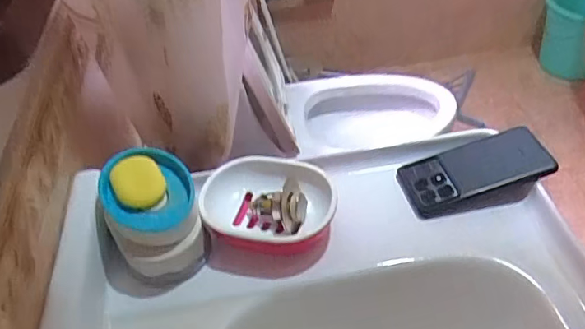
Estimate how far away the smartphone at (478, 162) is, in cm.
57.1
